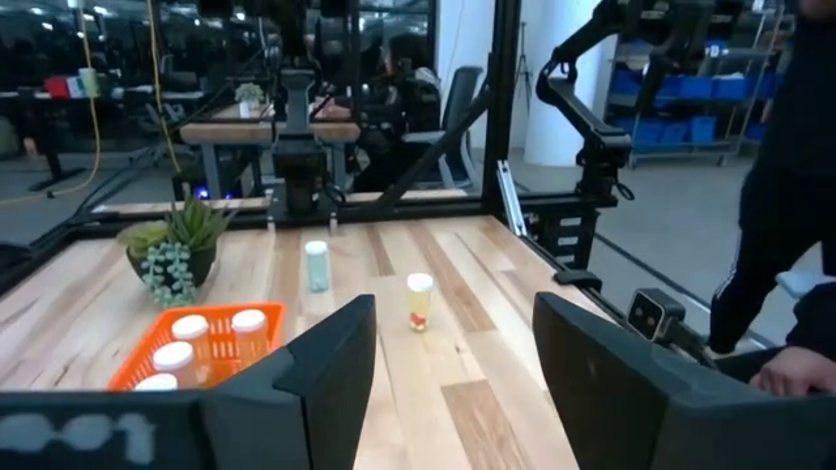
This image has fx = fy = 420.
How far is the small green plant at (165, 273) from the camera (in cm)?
47.1
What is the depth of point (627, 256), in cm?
251.6
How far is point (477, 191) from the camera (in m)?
0.86
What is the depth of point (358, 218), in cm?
78.0
